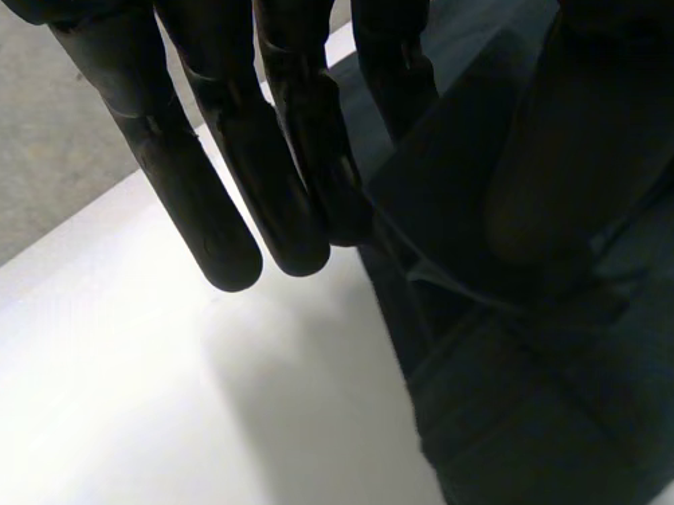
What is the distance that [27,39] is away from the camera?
1.684ft

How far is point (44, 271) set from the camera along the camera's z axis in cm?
44.7

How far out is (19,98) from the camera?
1.715ft

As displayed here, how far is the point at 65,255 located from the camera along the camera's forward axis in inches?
18.01

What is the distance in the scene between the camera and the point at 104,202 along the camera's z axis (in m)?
0.537

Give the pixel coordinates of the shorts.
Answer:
(573,429)

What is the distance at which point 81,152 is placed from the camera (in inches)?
21.90

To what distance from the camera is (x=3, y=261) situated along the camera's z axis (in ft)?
1.804
